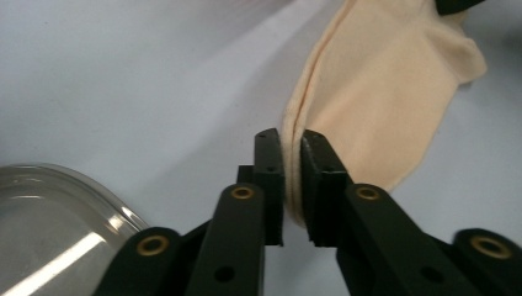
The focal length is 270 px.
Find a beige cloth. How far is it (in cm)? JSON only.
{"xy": [394, 58], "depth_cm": 16.4}
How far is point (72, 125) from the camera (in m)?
0.11
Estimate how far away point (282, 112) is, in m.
0.13
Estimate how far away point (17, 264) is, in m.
0.09
